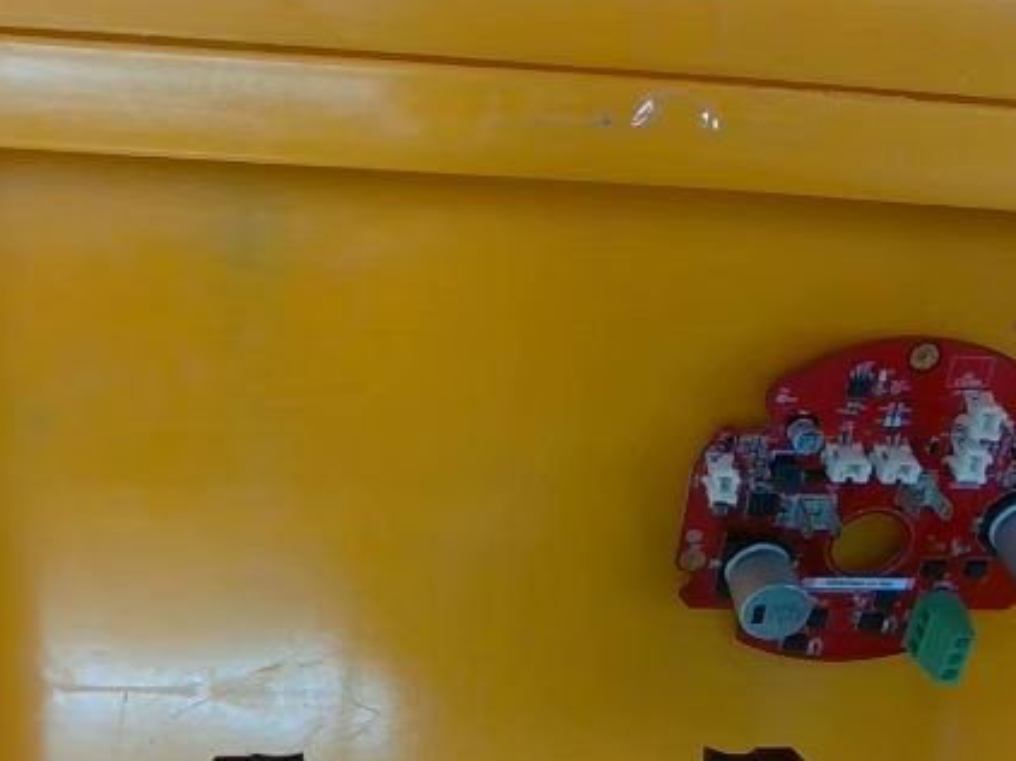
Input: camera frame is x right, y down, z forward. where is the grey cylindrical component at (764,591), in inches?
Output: (2.2, 2.2, 8.1)
